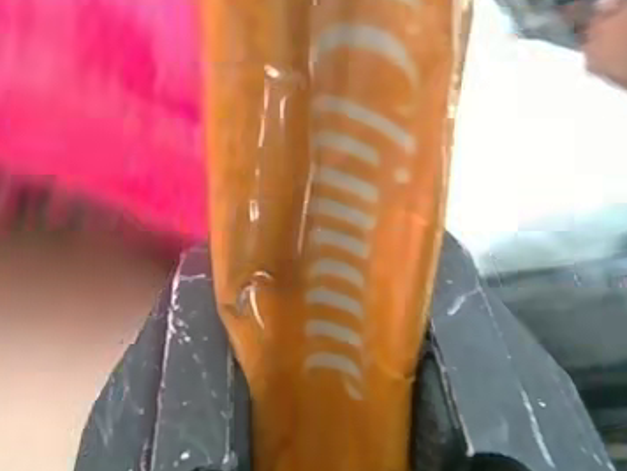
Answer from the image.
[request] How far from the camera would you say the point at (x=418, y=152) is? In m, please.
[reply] Estimated at 0.060 meters.
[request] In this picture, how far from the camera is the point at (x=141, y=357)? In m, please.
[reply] I'd estimate 0.066 meters.
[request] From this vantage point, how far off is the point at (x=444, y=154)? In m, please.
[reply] I'd estimate 0.062 meters.
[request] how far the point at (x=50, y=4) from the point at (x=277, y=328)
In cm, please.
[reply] Around 14.1 centimeters, point to point.
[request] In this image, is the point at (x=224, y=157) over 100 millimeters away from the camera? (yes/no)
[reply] no
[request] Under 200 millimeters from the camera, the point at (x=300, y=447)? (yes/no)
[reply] yes
